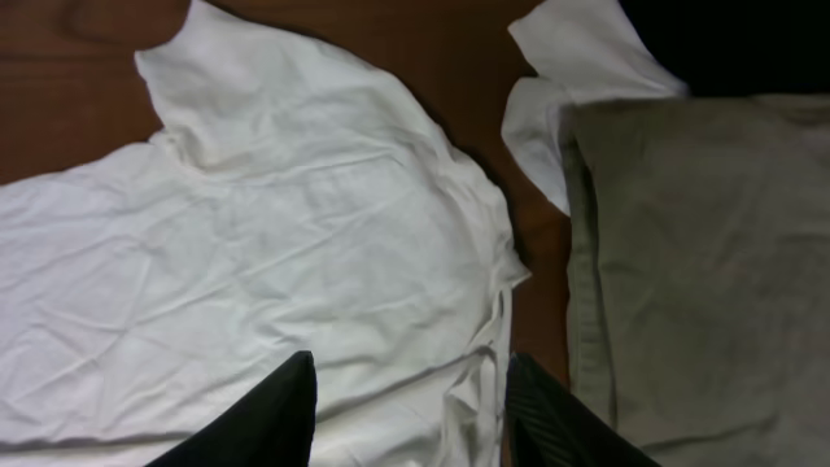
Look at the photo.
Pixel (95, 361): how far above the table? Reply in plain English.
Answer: Its height is 0.0 centimetres.
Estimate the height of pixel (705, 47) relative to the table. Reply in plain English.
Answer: It's 1.7 centimetres up.
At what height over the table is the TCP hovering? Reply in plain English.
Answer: The tips are 21.4 centimetres up.
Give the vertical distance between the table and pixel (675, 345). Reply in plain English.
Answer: It's 5.8 centimetres up.
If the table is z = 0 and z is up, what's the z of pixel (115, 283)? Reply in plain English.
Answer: It's 0.0 centimetres up.
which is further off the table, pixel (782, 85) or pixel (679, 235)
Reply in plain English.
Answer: It's pixel (679, 235).
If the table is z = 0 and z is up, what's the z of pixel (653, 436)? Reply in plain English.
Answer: Its height is 5.1 centimetres.
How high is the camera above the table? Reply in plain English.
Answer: It's 31.2 centimetres up.
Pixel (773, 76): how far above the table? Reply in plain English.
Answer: It's 1.8 centimetres up.
